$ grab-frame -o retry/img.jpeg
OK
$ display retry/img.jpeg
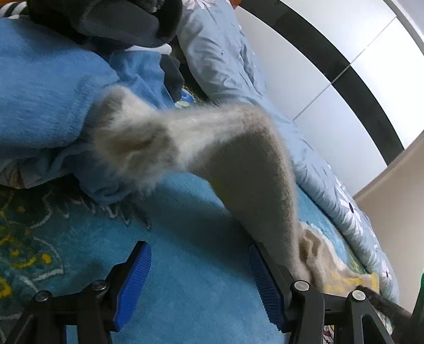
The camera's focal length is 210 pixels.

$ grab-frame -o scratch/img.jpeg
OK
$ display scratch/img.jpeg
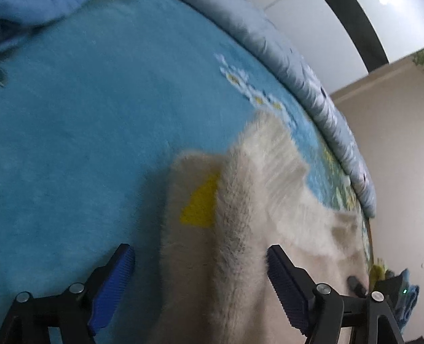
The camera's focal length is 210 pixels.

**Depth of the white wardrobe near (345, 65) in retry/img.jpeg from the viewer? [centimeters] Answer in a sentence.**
Judging by eye, the white wardrobe near (345, 65) in retry/img.jpeg is 134.9cm from the camera.

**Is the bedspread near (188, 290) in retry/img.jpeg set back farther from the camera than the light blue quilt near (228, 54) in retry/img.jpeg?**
No.

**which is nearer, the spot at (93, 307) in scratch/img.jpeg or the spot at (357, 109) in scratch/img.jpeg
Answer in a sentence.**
Checking the spot at (93, 307) in scratch/img.jpeg against the spot at (357, 109) in scratch/img.jpeg, the one with less depth is the spot at (93, 307) in scratch/img.jpeg.

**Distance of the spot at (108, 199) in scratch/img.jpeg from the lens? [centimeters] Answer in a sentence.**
The picture puts the spot at (108, 199) in scratch/img.jpeg at a depth of 12.1cm.

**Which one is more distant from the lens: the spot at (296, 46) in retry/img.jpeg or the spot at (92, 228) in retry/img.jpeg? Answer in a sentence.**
Comparing the spot at (296, 46) in retry/img.jpeg with the spot at (92, 228) in retry/img.jpeg, the object at greater depth is the spot at (296, 46) in retry/img.jpeg.

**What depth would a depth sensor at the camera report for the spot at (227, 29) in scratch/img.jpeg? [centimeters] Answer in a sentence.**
The spot at (227, 29) in scratch/img.jpeg appears at a camera distance of 43.0cm.

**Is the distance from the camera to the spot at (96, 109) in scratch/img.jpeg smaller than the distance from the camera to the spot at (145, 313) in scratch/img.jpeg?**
No.

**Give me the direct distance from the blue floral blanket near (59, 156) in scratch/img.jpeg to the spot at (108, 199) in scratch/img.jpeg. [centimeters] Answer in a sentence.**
Going straight from the blue floral blanket near (59, 156) in scratch/img.jpeg to the spot at (108, 199) in scratch/img.jpeg covers 4.5cm.

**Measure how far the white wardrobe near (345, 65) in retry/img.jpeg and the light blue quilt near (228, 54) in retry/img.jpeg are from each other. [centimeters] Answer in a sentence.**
In the real scene, the white wardrobe near (345, 65) in retry/img.jpeg and the light blue quilt near (228, 54) in retry/img.jpeg are separated by 147.1cm, point to point.

